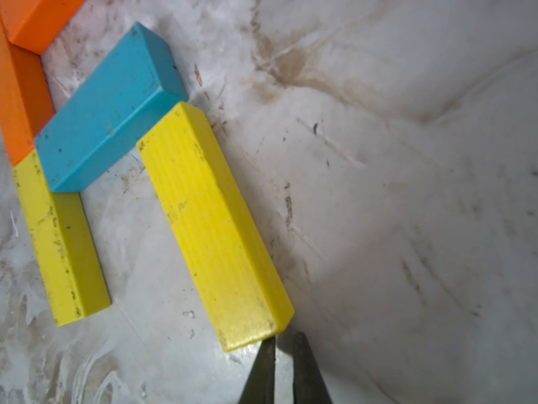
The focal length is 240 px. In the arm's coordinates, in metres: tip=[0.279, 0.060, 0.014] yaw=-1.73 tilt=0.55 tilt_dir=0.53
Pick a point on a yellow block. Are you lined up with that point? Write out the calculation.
Yellow block: pixel (246, 300)
Spot straight below the gripper: (289, 342)
Offset right in the picture ≈ -0.011 m
Offset up in the picture ≈ 0.019 m
Picture right, in the arm's axes = (cos(yaw), sin(yaw)) = (cos(-1.73), sin(-1.73)) = (-0.159, -0.987)
Picture up, in the arm's axes = (-sin(yaw), cos(yaw)) = (0.987, -0.159)
Move = offset right * picture right + offset up * picture up = -0.011 * (-0.159, -0.987) + 0.019 * (0.987, -0.159) = (0.021, 0.008) m
Target = tip + move = (0.279, 0.060) + (0.021, 0.008) = (0.300, 0.068) m
Length of the move = sqrt(0.021^2 + 0.008^2) = 0.022 m
Lined up (within 0.02 m)? 0.022 >= 0.02, so no
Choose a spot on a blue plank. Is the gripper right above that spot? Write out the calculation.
Blue plank: pixel (132, 89)
Spot straight below the gripper: (289, 342)
Offset right in the picture ≈ -0.063 m
Offset up in the picture ≈ 0.096 m
Picture right, in the arm's axes = (cos(yaw), sin(yaw)) = (cos(-1.73), sin(-1.73)) = (-0.159, -0.987)
Picture up, in the arm's axes = (-sin(yaw), cos(yaw)) = (0.987, -0.159)
Move = offset right * picture right + offset up * picture up = -0.063 * (-0.159, -0.987) + 0.096 * (0.987, -0.159) = (0.105, 0.047) m
Target = tip + move = (0.279, 0.060) + (0.105, 0.047) = (0.384, 0.107) m
Length of the move = sqrt(0.105^2 + 0.047^2) = 0.115 m
Lined up (within 0.02 m)? 0.115 >= 0.02, so no
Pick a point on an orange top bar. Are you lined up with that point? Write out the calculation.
Orange top bar: pixel (24, 107)
Spot straight below the gripper: (289, 342)
Offset right in the picture ≈ -0.146 m
Offset up in the picture ≈ 0.100 m
Picture right, in the arm's axes = (cos(yaw), sin(yaw)) = (cos(-1.73), sin(-1.73)) = (-0.159, -0.987)
Picture up, in the arm's axes = (-sin(yaw), cos(yaw)) = (0.987, -0.159)
Move = offset right * picture right + offset up * picture up = -0.146 * (-0.159, -0.987) + 0.100 * (0.987, -0.159) = (0.122, 0.128) m
Target = tip + move = (0.279, 0.060) + (0.122, 0.128) = (0.401, 0.188) m
Length of the move = sqrt(0.122^2 + 0.128^2) = 0.177 m
Lined up (within 0.02 m)? 0.177 >= 0.02, so no
